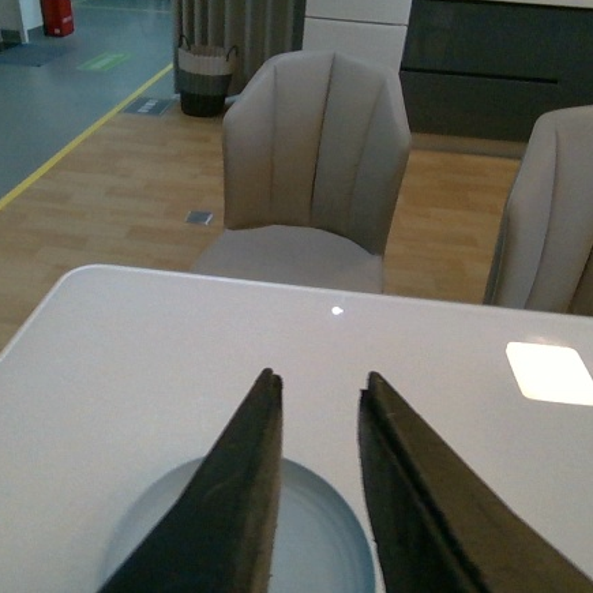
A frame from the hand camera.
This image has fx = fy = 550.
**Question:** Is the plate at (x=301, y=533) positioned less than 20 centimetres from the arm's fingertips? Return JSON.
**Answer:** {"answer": false}

